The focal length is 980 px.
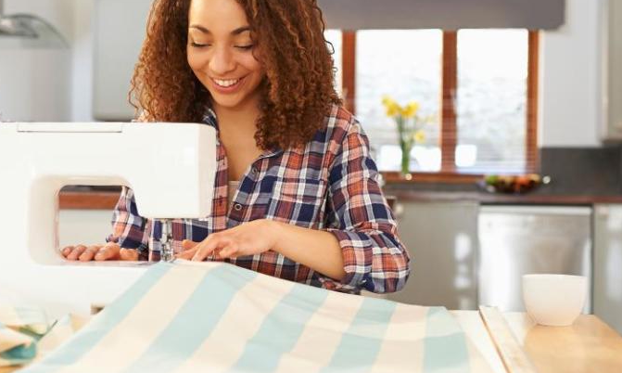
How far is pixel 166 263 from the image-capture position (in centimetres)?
106

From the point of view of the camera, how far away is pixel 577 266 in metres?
4.62

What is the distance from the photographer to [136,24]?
494cm

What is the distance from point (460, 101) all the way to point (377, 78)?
1.51 feet

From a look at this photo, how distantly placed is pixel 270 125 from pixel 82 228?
151 centimetres

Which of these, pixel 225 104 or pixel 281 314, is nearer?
pixel 281 314

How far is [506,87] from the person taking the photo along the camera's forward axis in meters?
5.31

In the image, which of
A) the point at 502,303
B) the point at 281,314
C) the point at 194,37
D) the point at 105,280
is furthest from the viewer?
the point at 502,303

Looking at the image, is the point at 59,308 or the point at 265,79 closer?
the point at 59,308

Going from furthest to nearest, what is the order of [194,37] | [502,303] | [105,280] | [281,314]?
[502,303], [194,37], [105,280], [281,314]

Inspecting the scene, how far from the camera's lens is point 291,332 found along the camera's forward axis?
1.02 meters

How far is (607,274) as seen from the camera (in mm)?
4657

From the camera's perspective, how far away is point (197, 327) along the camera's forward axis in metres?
0.95

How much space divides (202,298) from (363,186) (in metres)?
0.76

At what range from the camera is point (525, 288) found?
1.27m

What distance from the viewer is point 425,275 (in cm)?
462

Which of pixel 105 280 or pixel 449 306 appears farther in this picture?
pixel 449 306

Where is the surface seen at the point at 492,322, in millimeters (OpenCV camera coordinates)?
(224, 167, 1222)

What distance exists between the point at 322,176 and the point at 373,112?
360cm

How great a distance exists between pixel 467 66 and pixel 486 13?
0.33 meters

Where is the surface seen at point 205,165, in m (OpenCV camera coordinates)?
(-0.15, -0.03, 1.38)

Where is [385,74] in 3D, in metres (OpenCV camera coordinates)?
(0.40, -0.61, 5.35)

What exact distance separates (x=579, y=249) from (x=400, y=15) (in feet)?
4.98
